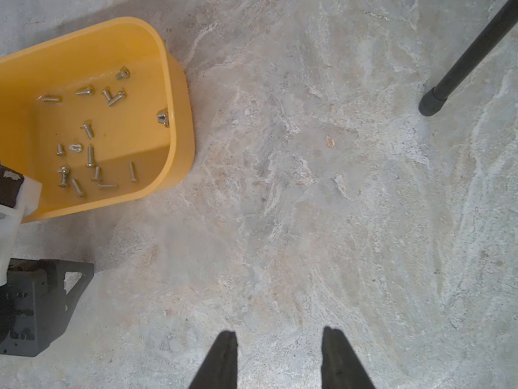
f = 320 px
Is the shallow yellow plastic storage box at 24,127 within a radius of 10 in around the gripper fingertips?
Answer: no
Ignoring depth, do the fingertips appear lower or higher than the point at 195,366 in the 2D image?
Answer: higher
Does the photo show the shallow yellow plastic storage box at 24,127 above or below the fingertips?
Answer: above
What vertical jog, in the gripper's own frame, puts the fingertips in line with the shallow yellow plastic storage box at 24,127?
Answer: 2.2 in down
